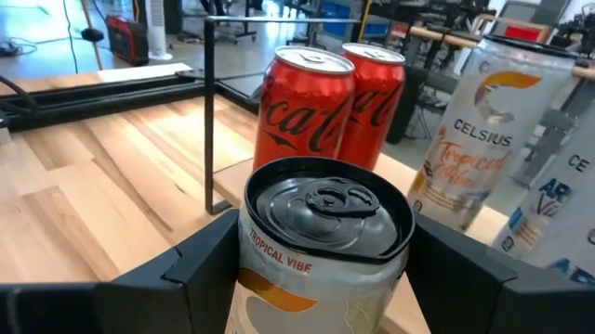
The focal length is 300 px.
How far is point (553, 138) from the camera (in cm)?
216.3
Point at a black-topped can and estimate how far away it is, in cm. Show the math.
Location: (327, 224)
Edge pixels: (240, 242), (407, 252)
Span in pixels = √((407 − 240)² + (252 − 242)²) = 167 px
Real span ≈ 4.7 cm
Distance from the camera = focal length × real span ÷ span in pixels = 300 × 4.7 ÷ 167 = 8.4 cm
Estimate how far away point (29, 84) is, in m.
0.469
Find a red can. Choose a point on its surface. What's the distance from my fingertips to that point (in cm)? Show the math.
Where the fingertips would meet: at (324, 219), depth ≈ 10.9 cm
Red can: at (309, 86), depth ≈ 18.7 cm
Ahead = object depth − fingertip depth = 18.7 − 10.9 = 7.8 cm
Right of the fingertips ≈ -0.2 cm
Down from the fingertips ≈ -6.9 cm
Straight-line distance = √(ahead² + right² + down²) = √(7.8² + (-0.2)² + (-6.9)²) = 10.4 cm
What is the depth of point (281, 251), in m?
0.077
